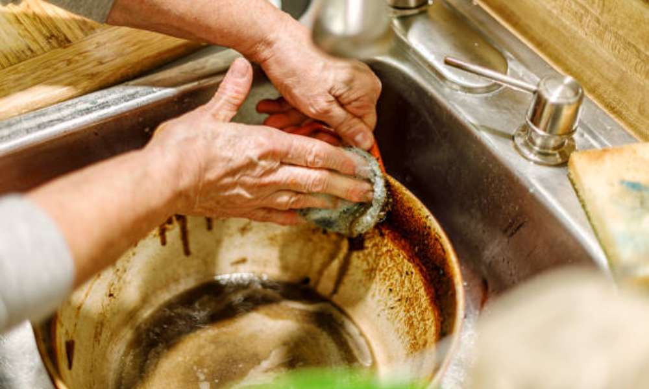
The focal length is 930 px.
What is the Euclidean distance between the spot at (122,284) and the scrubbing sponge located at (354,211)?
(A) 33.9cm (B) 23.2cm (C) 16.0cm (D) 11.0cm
(B)
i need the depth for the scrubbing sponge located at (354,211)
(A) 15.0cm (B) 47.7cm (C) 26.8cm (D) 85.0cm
(D)
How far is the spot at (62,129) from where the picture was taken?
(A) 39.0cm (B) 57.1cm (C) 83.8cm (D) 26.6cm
(C)
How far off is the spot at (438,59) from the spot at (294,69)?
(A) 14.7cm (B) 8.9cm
(A)
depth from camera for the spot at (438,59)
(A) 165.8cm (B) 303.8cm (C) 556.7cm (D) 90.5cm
(D)
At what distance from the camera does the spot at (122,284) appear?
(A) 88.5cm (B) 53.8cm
(A)
